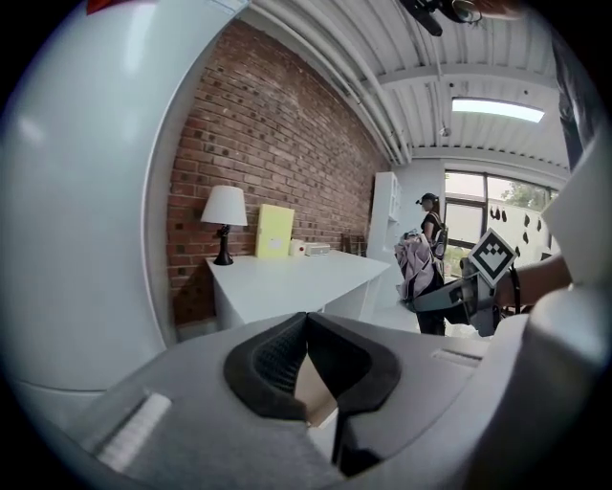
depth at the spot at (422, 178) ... 2.34 metres
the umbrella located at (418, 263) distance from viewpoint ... 0.22 metres
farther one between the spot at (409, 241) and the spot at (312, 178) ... the spot at (312, 178)
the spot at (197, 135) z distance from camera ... 0.52 metres
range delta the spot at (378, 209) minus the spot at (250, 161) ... 1.20 metres
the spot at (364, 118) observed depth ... 1.54 metres
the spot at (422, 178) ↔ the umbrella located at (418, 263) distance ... 3.34 metres
